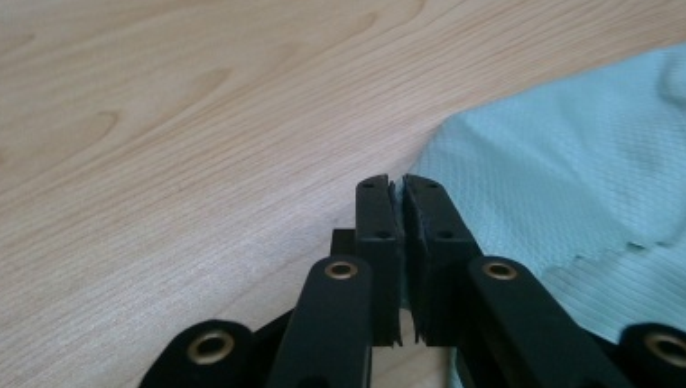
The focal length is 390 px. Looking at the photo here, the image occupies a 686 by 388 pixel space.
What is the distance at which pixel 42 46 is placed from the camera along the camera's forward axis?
0.183 meters

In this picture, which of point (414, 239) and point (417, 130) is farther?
point (417, 130)

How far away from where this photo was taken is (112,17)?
0.195 m

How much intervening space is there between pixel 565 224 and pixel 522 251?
24mm

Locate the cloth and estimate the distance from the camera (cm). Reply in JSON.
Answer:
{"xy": [587, 150], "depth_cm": 16.5}

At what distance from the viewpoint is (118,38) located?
0.188 m

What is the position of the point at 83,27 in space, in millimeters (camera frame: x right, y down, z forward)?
(-124, -80, 190)

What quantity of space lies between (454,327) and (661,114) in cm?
17.3

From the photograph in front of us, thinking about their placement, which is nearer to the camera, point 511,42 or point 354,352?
point 354,352

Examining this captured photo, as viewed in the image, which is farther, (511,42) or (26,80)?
(511,42)

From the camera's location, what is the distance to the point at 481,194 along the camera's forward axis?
148mm

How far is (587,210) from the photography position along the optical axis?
0.491 ft

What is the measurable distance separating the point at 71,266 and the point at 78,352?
0.030 metres

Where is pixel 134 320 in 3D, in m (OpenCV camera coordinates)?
(-0.067, 0.041, 0.130)

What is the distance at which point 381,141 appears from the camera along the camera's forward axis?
168 mm

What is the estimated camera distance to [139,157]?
15.8cm

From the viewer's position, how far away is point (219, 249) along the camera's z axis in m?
0.142
